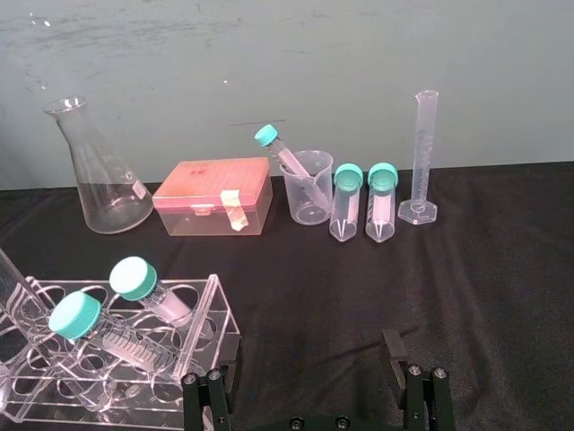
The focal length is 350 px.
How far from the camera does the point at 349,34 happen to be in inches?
23.68

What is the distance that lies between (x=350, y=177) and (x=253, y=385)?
250 mm

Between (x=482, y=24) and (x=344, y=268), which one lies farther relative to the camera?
(x=482, y=24)

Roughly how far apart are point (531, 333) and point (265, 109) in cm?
58.9

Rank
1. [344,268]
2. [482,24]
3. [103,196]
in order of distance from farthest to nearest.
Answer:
[482,24], [103,196], [344,268]

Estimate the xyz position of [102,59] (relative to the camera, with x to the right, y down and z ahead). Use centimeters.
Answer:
(-37.1, -32.0, 69.2)

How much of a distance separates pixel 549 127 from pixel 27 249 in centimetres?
85.6

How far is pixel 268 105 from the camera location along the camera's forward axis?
2.304ft

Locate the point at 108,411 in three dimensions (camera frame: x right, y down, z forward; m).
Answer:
(-0.132, 0.138, 0.253)

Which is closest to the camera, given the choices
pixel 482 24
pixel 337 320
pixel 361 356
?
pixel 361 356

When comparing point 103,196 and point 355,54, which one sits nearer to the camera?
point 103,196

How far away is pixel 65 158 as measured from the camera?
0.86 metres

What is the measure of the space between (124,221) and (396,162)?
539 mm

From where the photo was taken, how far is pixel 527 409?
0.22 metres

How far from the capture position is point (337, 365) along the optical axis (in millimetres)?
262

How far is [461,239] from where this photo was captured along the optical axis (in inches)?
13.63

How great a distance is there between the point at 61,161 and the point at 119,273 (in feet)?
2.72

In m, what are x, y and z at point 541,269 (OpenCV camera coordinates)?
(0.219, 0.042, 0.305)

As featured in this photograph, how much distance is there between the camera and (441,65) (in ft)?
2.00

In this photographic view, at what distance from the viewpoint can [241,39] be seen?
63.2 cm

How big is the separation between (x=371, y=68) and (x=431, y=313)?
0.49 m

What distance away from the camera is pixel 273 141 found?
35.1cm

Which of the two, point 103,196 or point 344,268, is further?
point 103,196
